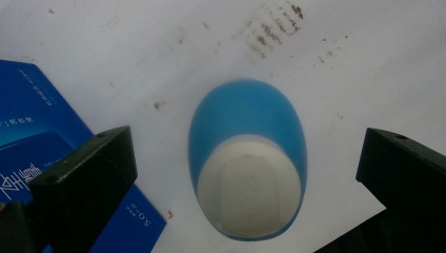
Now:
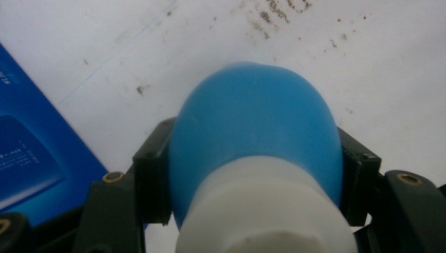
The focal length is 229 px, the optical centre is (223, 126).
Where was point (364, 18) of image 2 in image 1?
[346, 37]
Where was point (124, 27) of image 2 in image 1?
[143, 54]
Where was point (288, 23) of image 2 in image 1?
[281, 44]
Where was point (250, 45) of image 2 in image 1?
[250, 64]
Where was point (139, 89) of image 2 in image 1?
[156, 105]
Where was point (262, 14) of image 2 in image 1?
[258, 38]
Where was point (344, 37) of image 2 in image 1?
[330, 53]
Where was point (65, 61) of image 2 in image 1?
[94, 84]
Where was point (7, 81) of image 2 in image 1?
[49, 103]
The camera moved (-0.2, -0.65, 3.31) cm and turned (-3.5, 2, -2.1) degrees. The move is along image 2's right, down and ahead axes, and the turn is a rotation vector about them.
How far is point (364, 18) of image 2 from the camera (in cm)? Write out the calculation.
Same point in image 1: (346, 37)
Lens distortion: small
Without the rotation = (346, 37) rotated by (3.5, -2, 2.1) degrees = (342, 27)
Disparity in x = 342 − 364 = -22 px
Pixels from centre = 342 − 223 = 119 px
Depth = (focal length × move right − pixels from centre × move ahead) / disparity = (229 × (-0.2) − 119 × 3.31) / (-22) = (-45.8 − 393.89) / (-22) = -439.69 / (-22) = 20.0 cm
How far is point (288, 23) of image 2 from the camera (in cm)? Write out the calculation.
Same point in image 1: (281, 44)
Lens distortion: small
Without the rotation = (281, 44) rotated by (3.5, -2, 2.1) degrees = (277, 31)
Disparity in x = 277 − 288 = -11 px
Pixels from centre = 277 − 223 = 54 px
Depth = (focal length × move right − pixels from centre × move ahead) / disparity = (229 × (-0.2) − 54 × 3.31) / (-11) = (-45.8 − 178.74) / (-11) = -224.54 / (-11) = 20.4 cm
